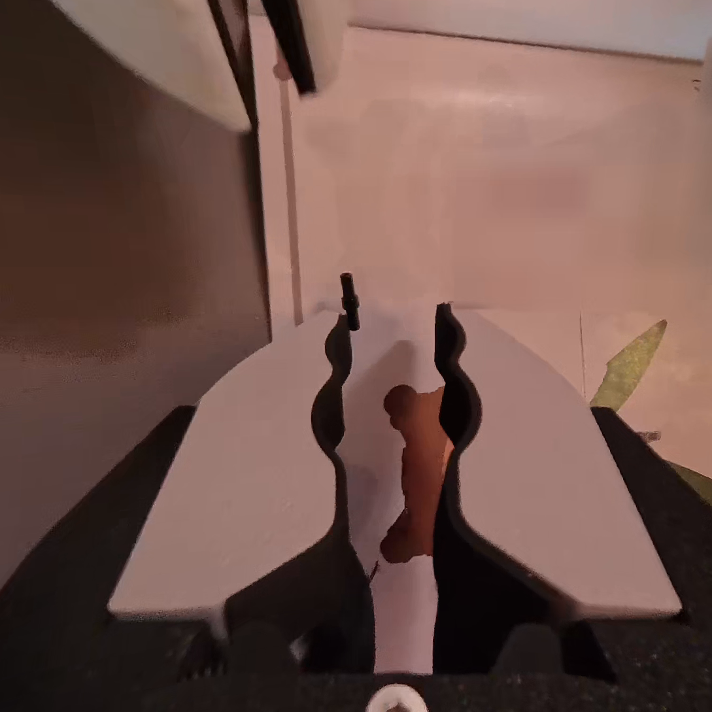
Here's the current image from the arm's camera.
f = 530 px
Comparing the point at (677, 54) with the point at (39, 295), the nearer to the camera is the point at (39, 295).
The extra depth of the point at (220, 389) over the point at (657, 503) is 2.7 cm.
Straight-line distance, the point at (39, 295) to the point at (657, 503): 14.1 cm.
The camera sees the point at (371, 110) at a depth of 15.3 cm.
